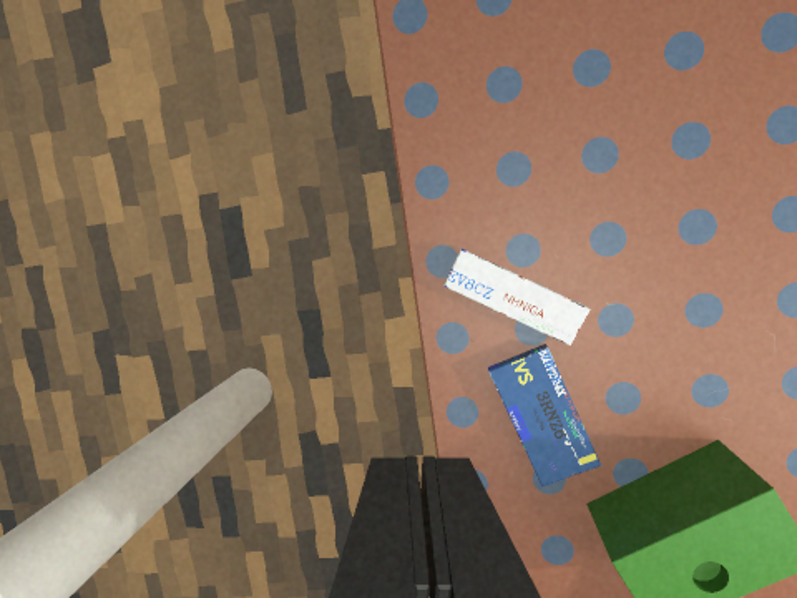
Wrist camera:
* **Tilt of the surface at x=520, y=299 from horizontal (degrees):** 0
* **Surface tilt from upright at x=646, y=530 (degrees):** 0
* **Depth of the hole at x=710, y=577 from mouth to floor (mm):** 11
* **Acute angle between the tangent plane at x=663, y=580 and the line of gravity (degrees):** 90
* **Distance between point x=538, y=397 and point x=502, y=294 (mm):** 76
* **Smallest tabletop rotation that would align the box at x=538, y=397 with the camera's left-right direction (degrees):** 65
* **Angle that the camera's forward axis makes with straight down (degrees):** 11
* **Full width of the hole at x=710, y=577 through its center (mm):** 20
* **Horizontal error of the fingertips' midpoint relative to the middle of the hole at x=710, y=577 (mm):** 219
